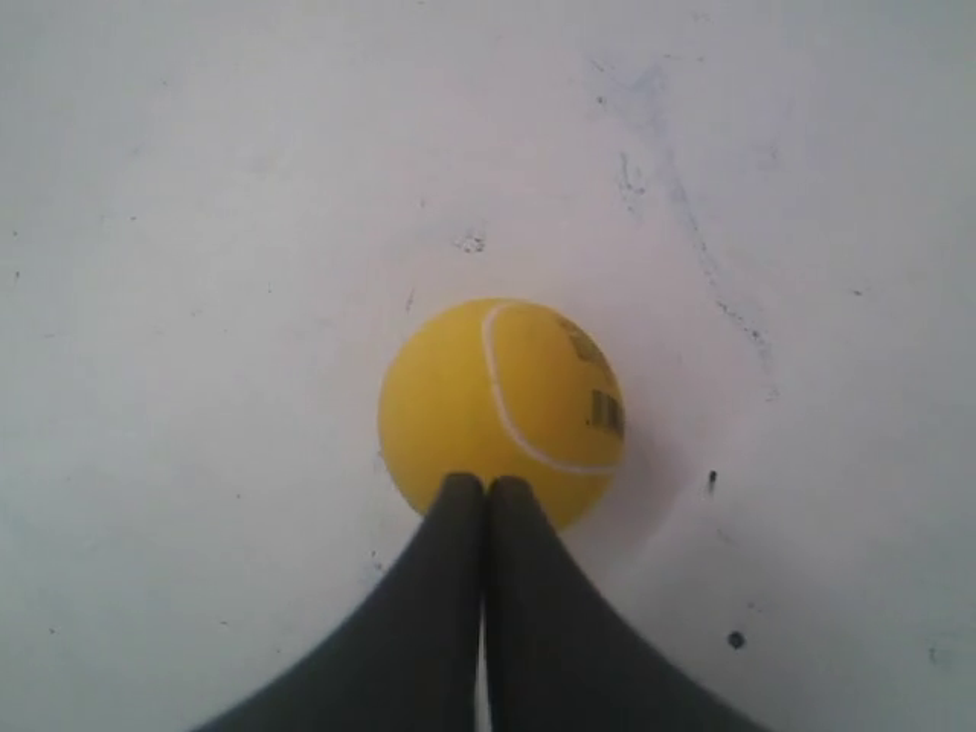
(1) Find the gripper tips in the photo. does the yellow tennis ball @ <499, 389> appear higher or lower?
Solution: The yellow tennis ball @ <499, 389> is higher in the photo.
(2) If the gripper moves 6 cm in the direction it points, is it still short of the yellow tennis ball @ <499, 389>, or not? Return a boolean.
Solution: False
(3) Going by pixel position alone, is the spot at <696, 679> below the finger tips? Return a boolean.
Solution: True.
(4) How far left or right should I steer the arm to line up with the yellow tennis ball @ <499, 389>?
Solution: Probably 0.4 cm right.
